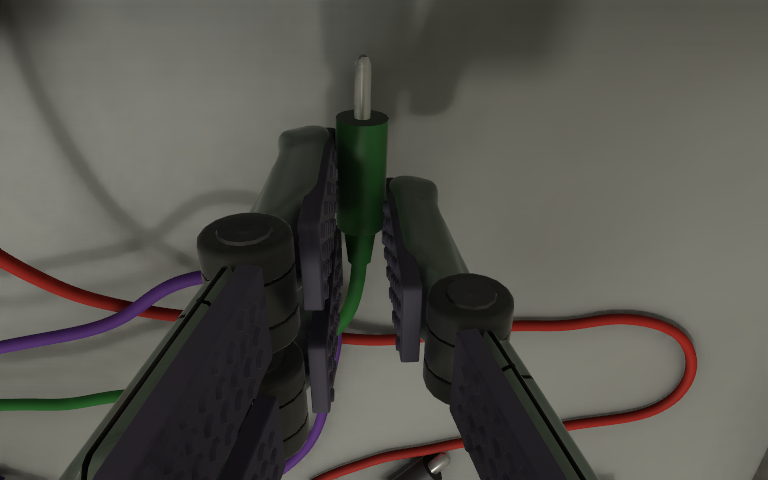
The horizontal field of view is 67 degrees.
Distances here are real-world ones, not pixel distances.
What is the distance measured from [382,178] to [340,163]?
1.0 centimetres

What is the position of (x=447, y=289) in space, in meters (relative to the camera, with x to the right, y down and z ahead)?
(0.011, 0.008, 0.099)

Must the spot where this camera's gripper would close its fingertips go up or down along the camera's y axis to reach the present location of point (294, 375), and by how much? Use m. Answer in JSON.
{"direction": "down", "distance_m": 0.023}

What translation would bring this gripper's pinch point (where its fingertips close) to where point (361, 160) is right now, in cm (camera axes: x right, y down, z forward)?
(0.0, -1.9, -0.3)

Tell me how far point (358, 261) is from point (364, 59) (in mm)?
50

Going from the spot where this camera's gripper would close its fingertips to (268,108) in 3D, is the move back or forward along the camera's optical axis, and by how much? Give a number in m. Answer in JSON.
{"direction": "forward", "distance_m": 0.036}

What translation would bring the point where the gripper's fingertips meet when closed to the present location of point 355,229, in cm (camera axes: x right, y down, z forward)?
(-0.2, -0.3, 0.6)

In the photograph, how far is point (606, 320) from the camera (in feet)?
0.690

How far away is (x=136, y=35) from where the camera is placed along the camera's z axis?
0.157 meters

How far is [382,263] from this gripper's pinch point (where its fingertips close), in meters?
0.066

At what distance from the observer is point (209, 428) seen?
68 mm

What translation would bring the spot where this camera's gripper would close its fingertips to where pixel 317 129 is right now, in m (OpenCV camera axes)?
(-0.010, -0.026, -0.003)

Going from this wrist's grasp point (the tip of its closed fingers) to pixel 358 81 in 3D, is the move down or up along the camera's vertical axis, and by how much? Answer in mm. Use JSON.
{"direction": "up", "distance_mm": 35}

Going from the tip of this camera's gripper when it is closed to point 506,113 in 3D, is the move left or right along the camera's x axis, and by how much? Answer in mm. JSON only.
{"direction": "right", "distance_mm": 42}

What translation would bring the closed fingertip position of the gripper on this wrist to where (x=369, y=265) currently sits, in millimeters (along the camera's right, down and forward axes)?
(0, 8, 66)

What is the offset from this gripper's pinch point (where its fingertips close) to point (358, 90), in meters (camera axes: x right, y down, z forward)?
(0.000, -0.033, -0.007)

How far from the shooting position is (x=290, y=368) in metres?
0.101

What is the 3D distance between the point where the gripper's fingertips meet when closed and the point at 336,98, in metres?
0.056

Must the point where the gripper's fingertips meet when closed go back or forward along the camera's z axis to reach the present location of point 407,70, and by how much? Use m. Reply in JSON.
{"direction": "forward", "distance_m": 0.033}
